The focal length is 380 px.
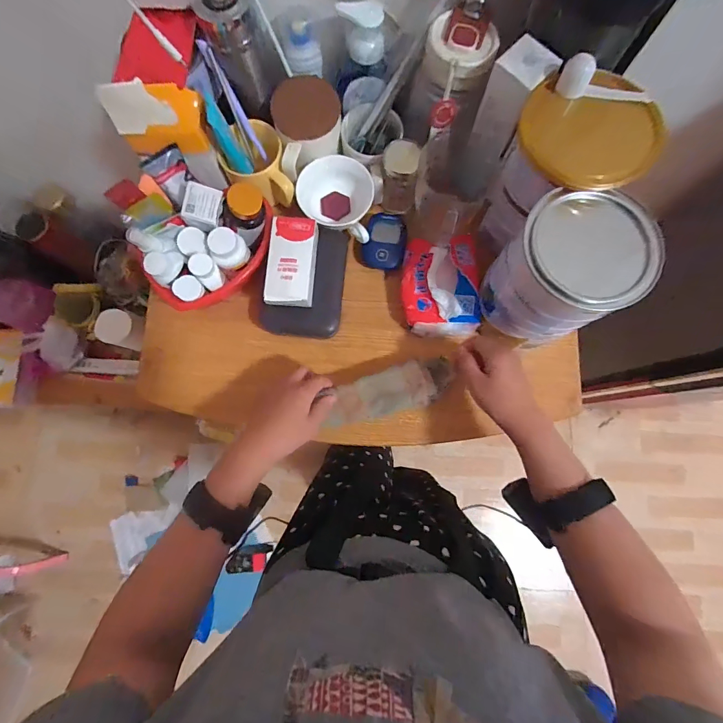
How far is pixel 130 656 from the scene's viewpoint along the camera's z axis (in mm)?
313

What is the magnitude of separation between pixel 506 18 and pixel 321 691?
603 mm

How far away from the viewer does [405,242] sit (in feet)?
1.758

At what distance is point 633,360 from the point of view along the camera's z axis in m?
0.831

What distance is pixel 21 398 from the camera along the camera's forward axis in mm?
882

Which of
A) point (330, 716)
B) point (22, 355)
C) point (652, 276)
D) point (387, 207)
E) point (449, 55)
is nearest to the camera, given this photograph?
point (330, 716)

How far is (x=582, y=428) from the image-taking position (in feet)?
4.235

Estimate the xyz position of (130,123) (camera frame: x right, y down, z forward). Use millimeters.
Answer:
(-257, -265, 423)

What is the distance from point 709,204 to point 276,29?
2.424 feet

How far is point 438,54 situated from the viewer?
0.402 metres

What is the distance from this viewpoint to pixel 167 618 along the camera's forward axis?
13.22 inches

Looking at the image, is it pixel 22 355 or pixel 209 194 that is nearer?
pixel 209 194

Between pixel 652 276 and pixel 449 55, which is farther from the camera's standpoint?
pixel 449 55

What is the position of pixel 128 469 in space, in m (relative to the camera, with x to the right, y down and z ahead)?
(-0.791, 0.365, 1.290)

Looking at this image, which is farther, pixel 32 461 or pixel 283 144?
pixel 32 461

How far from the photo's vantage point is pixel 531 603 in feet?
2.307

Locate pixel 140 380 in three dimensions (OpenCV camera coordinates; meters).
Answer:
(-0.305, 0.026, 0.524)

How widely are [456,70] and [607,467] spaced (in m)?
1.296

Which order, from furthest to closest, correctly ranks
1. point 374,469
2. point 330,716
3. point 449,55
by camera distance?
point 374,469 → point 449,55 → point 330,716

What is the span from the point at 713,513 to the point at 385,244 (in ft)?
4.887

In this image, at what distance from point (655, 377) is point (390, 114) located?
0.739 metres

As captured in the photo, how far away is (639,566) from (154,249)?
1.895 feet

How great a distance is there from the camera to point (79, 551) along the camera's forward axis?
4.005 ft
